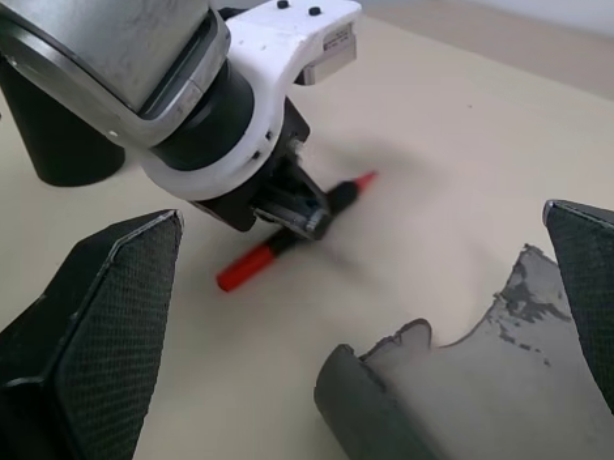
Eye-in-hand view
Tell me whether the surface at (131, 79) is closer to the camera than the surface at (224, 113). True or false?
true
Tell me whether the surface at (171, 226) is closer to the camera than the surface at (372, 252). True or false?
true
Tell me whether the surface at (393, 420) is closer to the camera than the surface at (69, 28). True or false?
false
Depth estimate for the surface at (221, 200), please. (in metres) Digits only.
0.22
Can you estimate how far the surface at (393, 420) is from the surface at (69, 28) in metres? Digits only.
0.15
